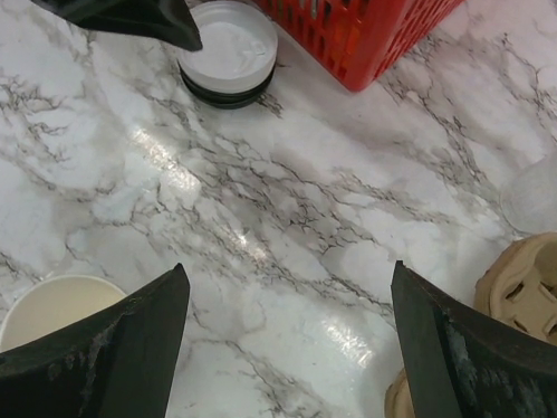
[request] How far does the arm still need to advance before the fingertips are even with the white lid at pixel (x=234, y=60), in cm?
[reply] 29.1 cm.
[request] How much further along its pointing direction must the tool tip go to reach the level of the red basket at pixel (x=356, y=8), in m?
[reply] 0.241 m.
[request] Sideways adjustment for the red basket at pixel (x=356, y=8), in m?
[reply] Right 0.044 m.
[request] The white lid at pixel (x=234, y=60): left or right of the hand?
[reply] Left.
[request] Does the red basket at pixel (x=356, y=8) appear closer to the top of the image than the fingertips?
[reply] Yes.
